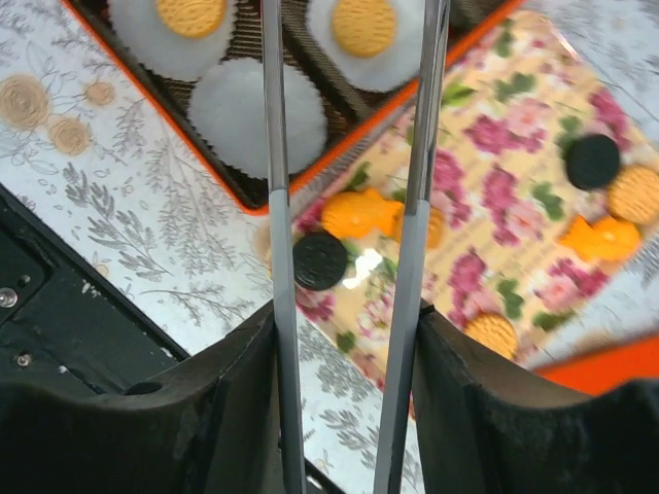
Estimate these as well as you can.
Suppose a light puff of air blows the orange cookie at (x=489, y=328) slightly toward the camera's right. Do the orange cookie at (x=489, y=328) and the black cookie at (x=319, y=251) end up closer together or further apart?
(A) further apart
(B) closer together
A
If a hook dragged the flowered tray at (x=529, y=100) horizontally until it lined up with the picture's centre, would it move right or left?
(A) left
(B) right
A
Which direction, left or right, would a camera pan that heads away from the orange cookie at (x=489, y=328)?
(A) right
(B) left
B
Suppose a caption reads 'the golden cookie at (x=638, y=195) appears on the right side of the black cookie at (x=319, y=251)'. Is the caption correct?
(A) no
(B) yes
B
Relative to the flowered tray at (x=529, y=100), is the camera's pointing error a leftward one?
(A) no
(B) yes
B
